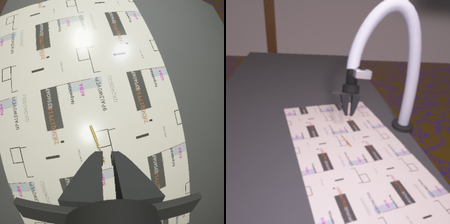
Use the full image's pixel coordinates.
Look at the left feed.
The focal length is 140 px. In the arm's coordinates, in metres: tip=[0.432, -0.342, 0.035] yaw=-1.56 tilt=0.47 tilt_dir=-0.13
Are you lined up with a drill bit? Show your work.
Drill bit: at (96, 140)
Going straight down, the gripper lands at: (98, 143)
Error right in the image ≈ -0.006 m
Error up in the image ≈ 0.006 m
Image right, in the arm's axes = (cos(yaw), sin(yaw)) = (cos(-1.56), sin(-1.56)) = (0.011, -1.000)
Image up, in the arm's axes = (-sin(yaw), cos(yaw)) = (1.000, 0.011)
Move = error right * image right + error up * image up = -0.006 * (0.011, -1.000) + 0.006 * (1.000, 0.011) = (0.006, 0.006) m
Goal = tip + move = (0.432, -0.342) + (0.006, 0.006) = (0.438, -0.336) m
Length of the move = sqrt(0.006^2 + 0.006^2) = 0.008 m
Lined up (within 0.02 m)? 0.008 < 0.02, so yes
